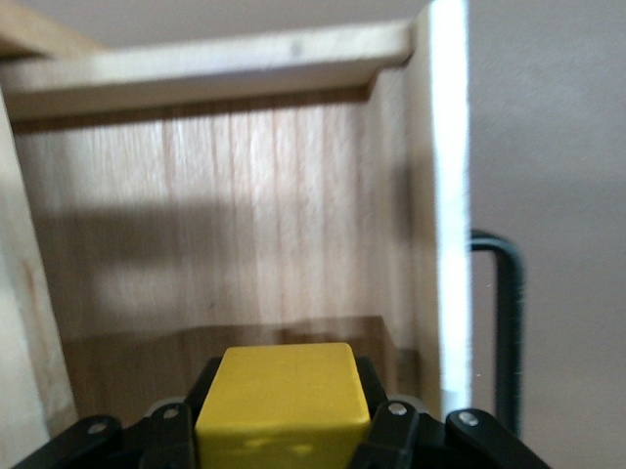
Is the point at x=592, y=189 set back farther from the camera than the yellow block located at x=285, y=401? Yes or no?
yes

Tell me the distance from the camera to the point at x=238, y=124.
14.5 cm

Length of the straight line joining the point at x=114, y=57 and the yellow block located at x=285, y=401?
11.9 cm

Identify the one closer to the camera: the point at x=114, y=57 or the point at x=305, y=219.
the point at x=114, y=57

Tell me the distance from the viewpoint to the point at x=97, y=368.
17.4 cm

